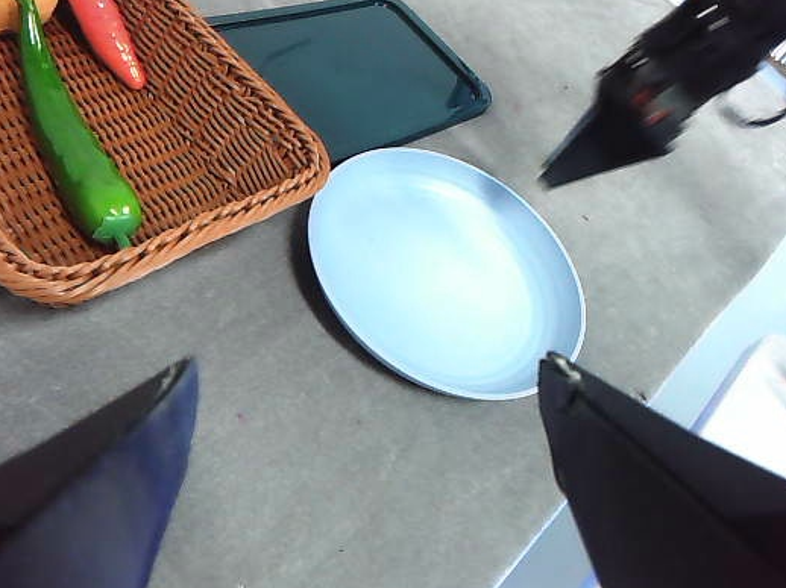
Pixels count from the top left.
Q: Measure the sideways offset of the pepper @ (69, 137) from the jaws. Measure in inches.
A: 6.5 in to the left
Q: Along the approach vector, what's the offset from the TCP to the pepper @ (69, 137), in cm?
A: approx. 25.9 cm
